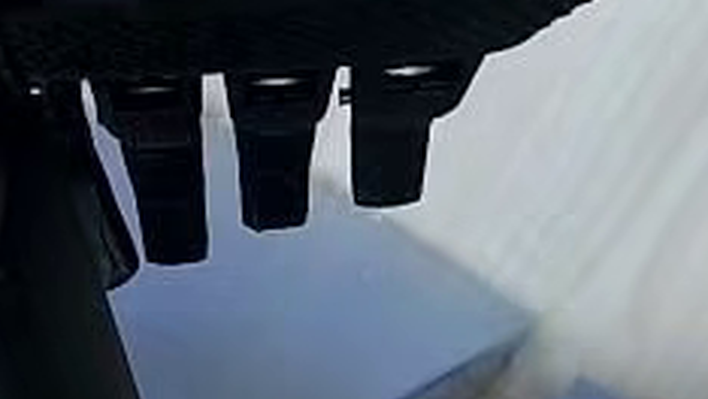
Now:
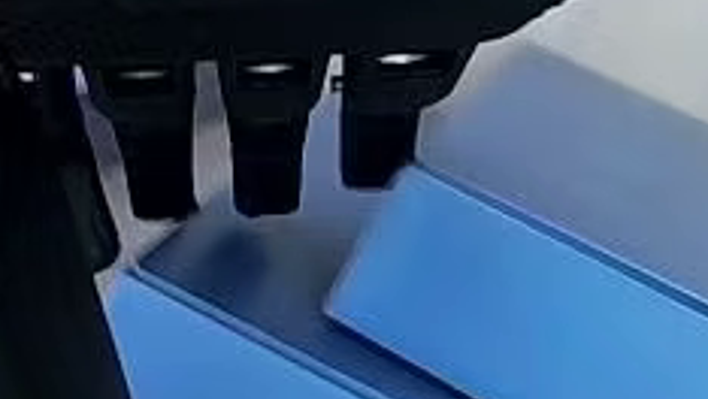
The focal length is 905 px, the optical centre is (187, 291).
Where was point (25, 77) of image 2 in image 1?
on the gripper
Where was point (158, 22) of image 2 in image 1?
on the gripper
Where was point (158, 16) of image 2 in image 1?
on the gripper
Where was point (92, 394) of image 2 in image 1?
on the gripper
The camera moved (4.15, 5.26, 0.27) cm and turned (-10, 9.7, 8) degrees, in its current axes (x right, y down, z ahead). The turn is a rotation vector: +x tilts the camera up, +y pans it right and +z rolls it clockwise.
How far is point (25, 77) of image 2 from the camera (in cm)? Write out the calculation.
Same point in image 1: it moves with the camera, so can't triangulate
Estimated depth ≈ 7.2 cm
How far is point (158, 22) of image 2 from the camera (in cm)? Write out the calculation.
Same point in image 1: it moves with the camera, so can't triangulate
Estimated depth ≈ 6.9 cm
